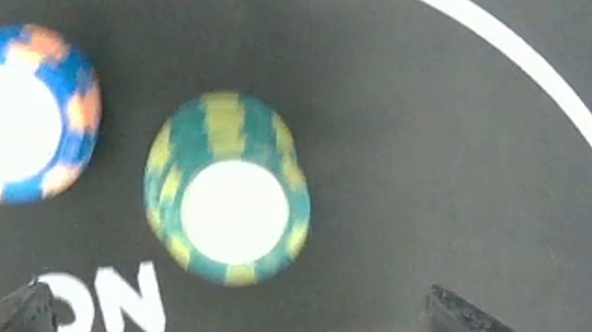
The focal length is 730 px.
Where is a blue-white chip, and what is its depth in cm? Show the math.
Location: (10, 112)
Edges: (11, 26), (11, 203)
Span in pixels = 203 - 26 = 177 px
True span ≈ 4.5 cm
Depth = focal length * true span / span in pixels = 730 * 4.5 / 177 = 18.6 cm
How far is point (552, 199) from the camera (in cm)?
21.0
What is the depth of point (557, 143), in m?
0.203
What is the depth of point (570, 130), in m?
0.201
